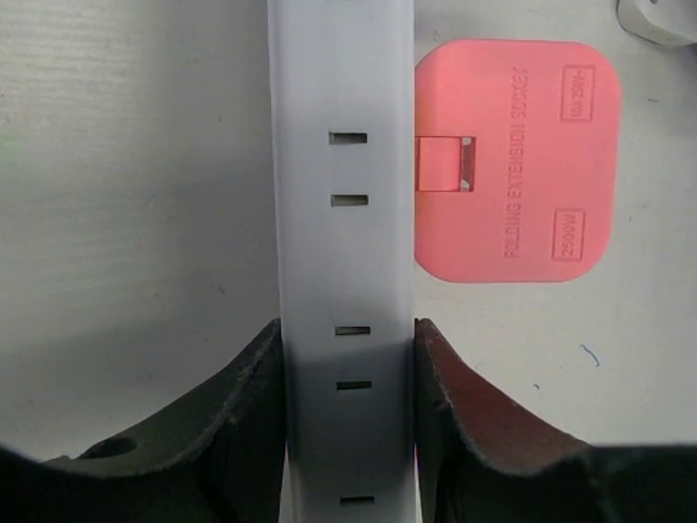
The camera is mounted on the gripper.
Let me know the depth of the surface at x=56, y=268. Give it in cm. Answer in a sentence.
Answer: The camera is separated from the surface at x=56, y=268 by 15.8 centimetres.
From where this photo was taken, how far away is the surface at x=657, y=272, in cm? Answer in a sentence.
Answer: The surface at x=657, y=272 lies at roughly 32.4 centimetres from the camera.
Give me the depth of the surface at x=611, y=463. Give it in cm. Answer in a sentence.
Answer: The distance from the camera to the surface at x=611, y=463 is 3.3 centimetres.
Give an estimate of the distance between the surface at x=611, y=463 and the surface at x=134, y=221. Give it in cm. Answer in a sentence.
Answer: In the real scene, the surface at x=611, y=463 and the surface at x=134, y=221 are separated by 15.5 centimetres, point to point.
